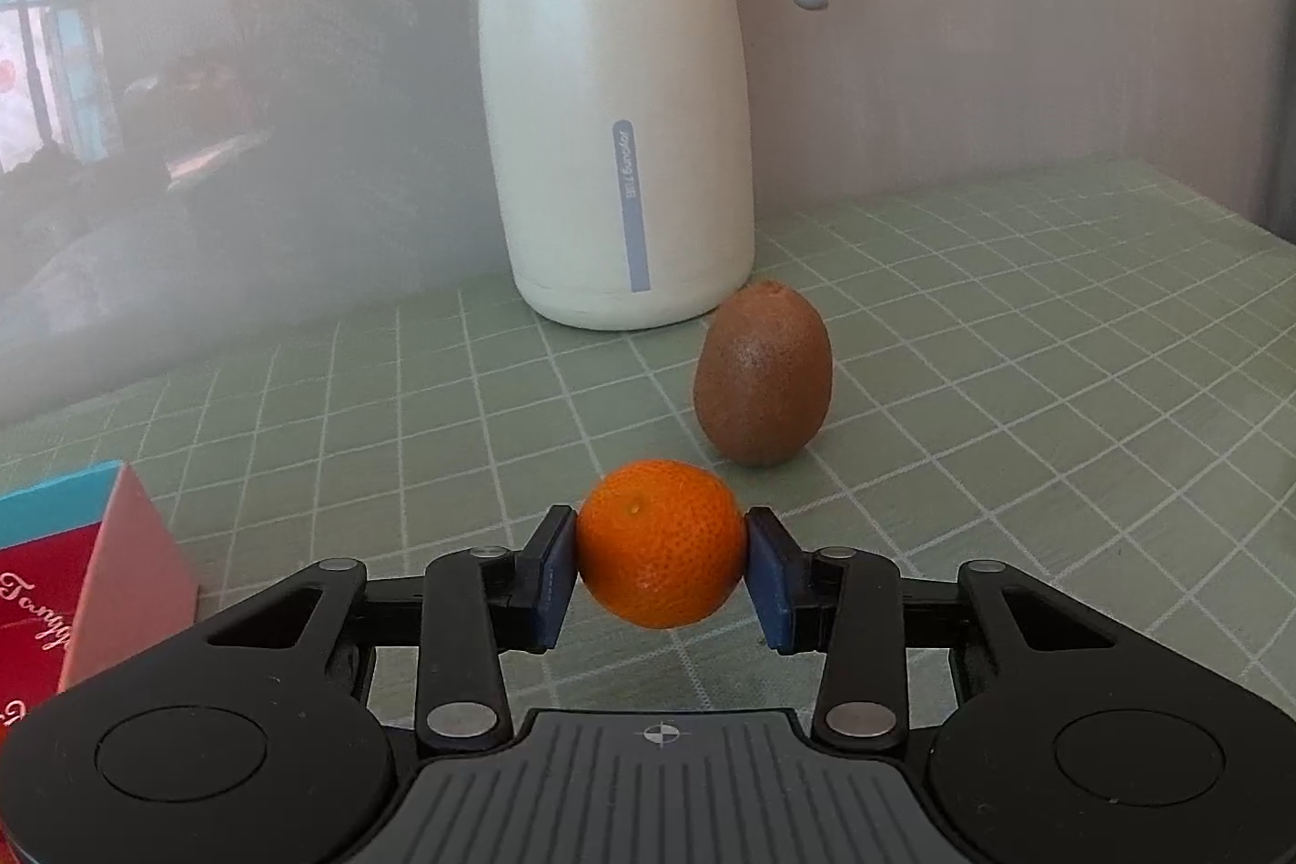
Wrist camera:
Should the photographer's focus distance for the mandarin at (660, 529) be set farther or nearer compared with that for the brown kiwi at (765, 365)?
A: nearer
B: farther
A: nearer
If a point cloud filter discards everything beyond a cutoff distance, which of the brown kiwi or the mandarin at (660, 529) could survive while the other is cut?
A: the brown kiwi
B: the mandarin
B: the mandarin
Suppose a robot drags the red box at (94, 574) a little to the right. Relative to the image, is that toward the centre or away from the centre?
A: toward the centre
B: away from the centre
A: toward the centre
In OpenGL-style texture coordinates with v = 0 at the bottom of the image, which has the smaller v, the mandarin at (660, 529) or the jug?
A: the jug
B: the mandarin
B: the mandarin
